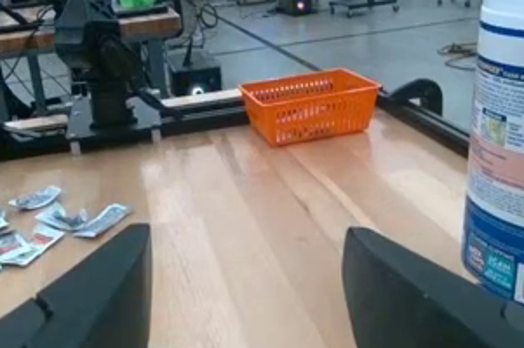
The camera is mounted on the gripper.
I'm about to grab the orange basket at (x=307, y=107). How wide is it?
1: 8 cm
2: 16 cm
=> 2
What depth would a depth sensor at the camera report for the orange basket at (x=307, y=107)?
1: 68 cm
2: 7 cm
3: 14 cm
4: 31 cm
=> 1
